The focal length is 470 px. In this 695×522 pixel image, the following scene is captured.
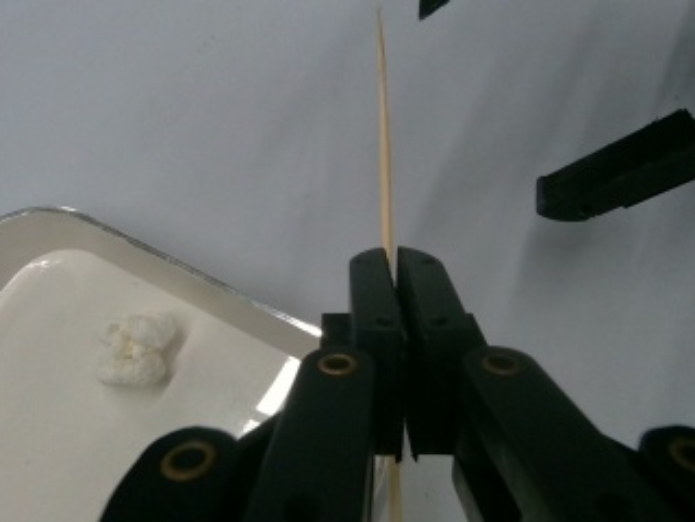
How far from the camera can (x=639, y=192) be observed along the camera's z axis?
0.402ft

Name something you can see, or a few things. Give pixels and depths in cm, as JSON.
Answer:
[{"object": "glossy white tray", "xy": [14, 283], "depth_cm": 16.2}]

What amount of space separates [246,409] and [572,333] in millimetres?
106

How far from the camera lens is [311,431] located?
5.7 cm

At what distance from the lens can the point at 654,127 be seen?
12.2cm

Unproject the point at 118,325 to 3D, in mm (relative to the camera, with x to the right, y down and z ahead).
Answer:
(-71, 20, 145)

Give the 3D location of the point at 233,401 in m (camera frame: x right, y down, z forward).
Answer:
(-0.035, 0.043, 0.145)

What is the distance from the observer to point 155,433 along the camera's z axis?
0.143 m

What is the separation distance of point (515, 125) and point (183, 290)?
136 millimetres

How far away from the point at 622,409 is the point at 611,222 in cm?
6.3

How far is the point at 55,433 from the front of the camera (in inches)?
5.65

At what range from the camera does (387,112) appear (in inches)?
7.24

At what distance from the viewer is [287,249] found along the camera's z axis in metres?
0.166

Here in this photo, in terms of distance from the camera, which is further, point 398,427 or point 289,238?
point 289,238

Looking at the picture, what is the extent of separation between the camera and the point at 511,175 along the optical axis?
173mm

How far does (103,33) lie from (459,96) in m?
0.158

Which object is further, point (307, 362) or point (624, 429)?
point (624, 429)

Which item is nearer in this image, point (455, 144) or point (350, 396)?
point (350, 396)
